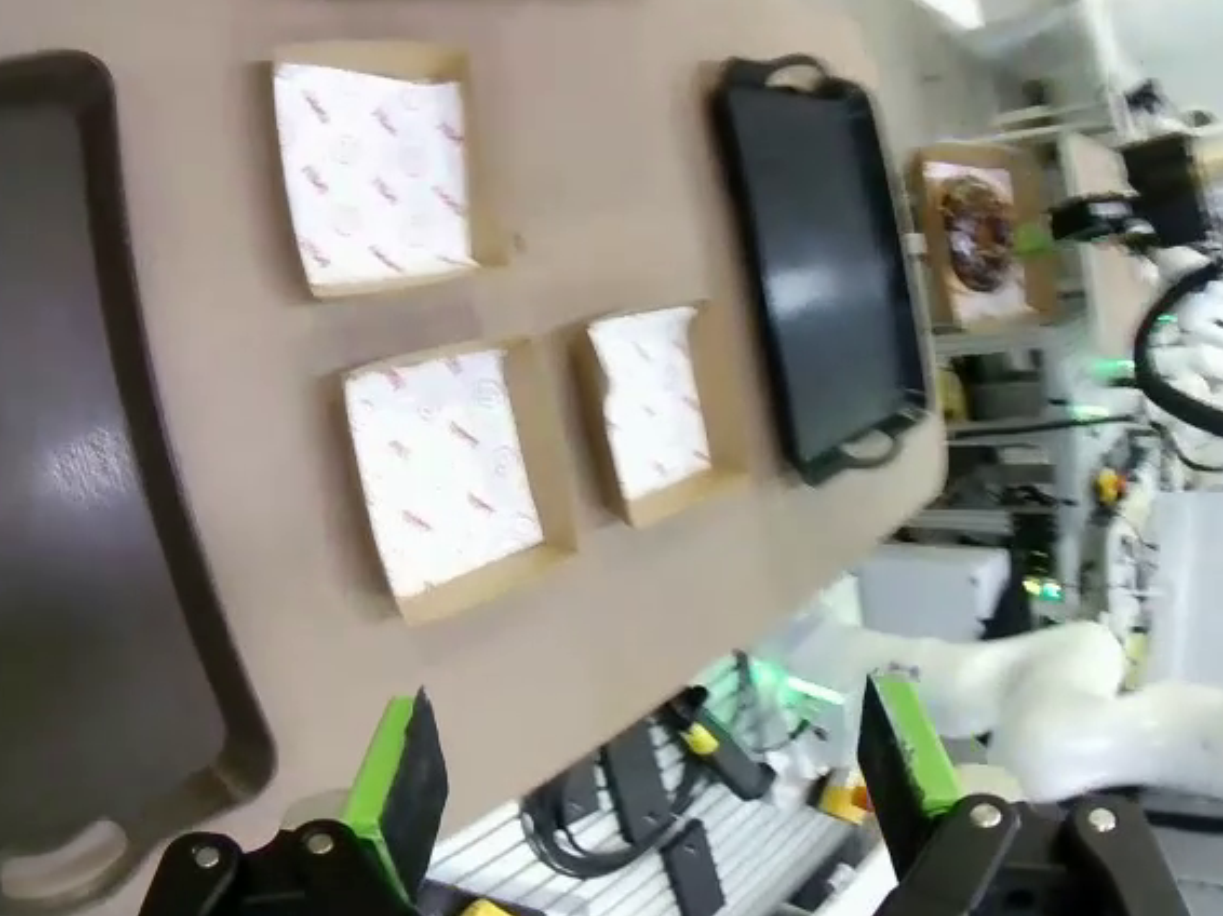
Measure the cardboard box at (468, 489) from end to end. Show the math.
True span ≈ 15.6 cm
Edges: (434, 350), (495, 598)
Span in pixels = √((495 - 434)² + (598 - 350)²) = 255 px
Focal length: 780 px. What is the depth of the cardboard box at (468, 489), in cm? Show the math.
Distance from the camera = focal length · true span / span in pixels = 780 · 15.6 / 255 = 47.7 cm
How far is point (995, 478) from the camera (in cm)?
229.6
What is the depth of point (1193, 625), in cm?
192.9
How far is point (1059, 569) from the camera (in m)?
2.249
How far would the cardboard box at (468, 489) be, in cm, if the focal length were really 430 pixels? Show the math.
Distance from the camera = focal length · true span / span in pixels = 430 · 15.6 / 255 = 26.3 cm
